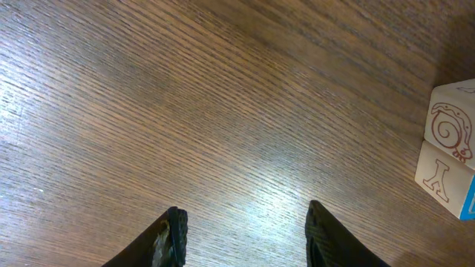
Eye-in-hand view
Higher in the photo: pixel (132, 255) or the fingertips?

the fingertips

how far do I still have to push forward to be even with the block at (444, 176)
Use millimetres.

about 28 mm

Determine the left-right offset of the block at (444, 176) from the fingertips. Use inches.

right by 4.1 in

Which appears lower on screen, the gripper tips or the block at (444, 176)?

the gripper tips

